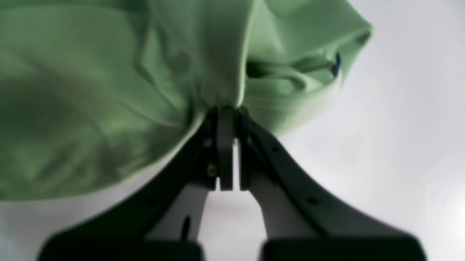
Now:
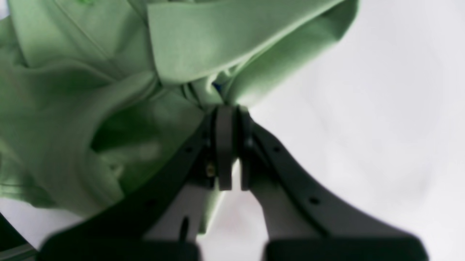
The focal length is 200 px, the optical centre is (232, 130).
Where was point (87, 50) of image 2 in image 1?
out of view
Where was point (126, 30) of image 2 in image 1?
out of view
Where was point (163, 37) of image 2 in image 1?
out of view
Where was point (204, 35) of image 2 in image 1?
out of view
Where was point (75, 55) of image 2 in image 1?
out of view
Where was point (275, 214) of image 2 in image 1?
on the gripper
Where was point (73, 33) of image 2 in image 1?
out of view
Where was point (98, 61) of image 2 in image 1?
out of view
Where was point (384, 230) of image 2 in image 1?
on the gripper
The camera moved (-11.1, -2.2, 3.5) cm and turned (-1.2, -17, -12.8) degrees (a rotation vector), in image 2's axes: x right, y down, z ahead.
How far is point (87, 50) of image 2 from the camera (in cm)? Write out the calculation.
In image 1: out of view, so can't triangulate
Depth by eye ≈ 12.2 cm
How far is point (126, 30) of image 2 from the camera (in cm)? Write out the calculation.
In image 1: out of view, so can't triangulate
Depth by eye ≈ 12.4 cm
